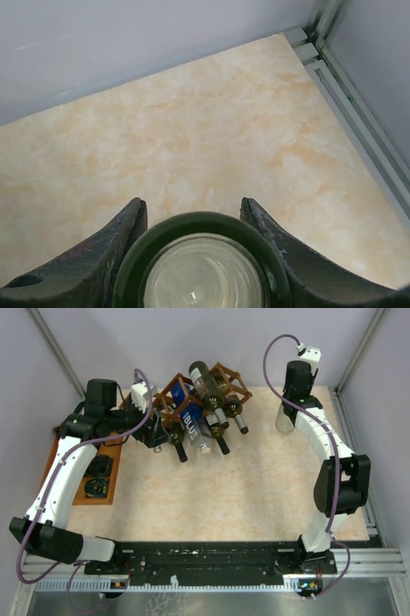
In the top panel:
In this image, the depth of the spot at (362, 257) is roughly 0.387 m.
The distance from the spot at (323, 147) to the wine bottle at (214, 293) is 0.377 m.
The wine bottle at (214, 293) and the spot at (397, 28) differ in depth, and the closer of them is the wine bottle at (214, 293).
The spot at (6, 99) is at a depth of 0.415 m.
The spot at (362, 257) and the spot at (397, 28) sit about 0.248 m from each other.
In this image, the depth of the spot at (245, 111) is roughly 0.449 m.
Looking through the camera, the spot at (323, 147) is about 0.434 m away.
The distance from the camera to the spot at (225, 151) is 0.428 m.
